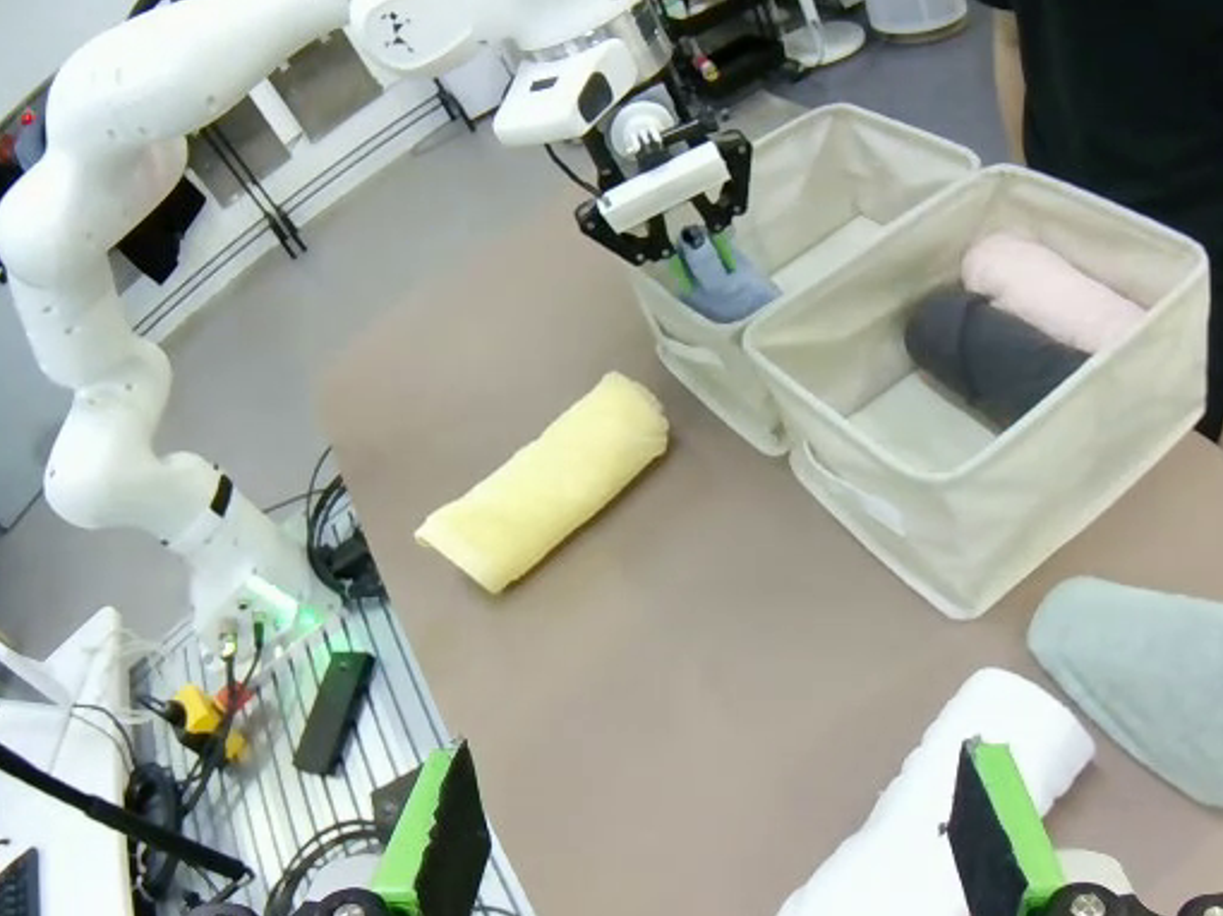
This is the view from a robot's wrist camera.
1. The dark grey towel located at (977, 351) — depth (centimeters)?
61.6 centimeters
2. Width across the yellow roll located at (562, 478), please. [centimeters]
8.2 centimeters
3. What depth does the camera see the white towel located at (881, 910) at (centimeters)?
41.6 centimeters
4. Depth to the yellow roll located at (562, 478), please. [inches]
28.0 inches
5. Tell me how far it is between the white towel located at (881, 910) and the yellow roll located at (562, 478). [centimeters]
43.3 centimeters
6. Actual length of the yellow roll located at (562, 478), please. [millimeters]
217 millimeters
